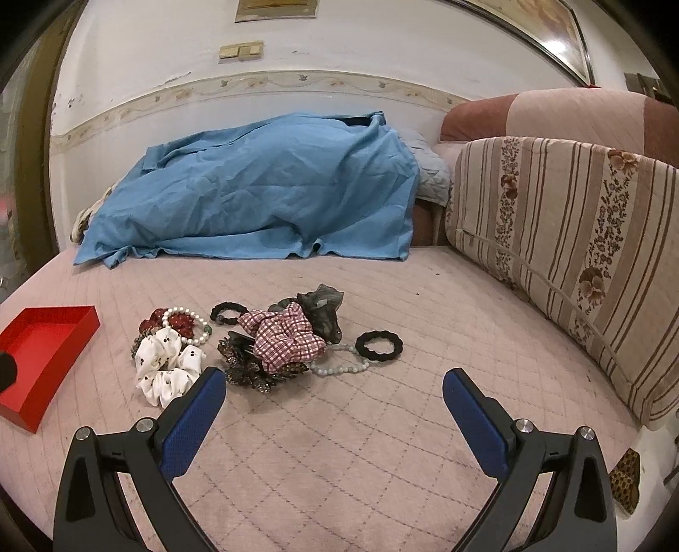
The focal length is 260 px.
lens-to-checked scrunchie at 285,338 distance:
9 inches
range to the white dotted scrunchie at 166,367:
9 inches
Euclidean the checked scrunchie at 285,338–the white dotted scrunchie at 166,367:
5 inches
